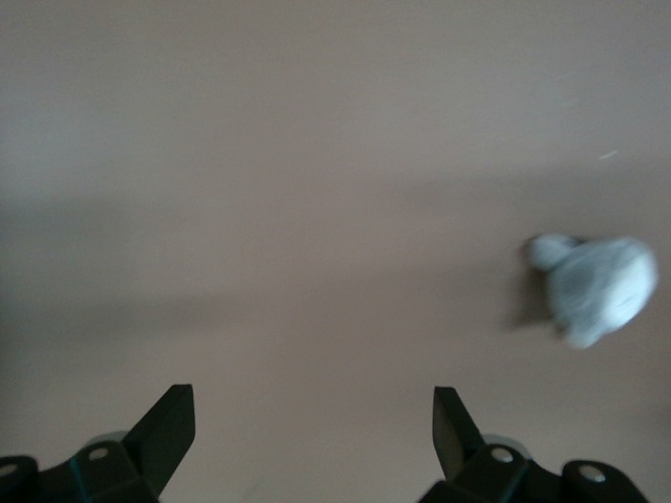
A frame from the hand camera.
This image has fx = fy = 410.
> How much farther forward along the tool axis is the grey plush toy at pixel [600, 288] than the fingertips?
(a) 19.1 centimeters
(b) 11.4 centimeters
a
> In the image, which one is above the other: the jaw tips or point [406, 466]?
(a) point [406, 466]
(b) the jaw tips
b
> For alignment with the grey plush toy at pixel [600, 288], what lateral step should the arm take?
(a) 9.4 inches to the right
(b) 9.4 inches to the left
a
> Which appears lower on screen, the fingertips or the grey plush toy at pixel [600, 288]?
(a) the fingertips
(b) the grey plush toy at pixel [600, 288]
a
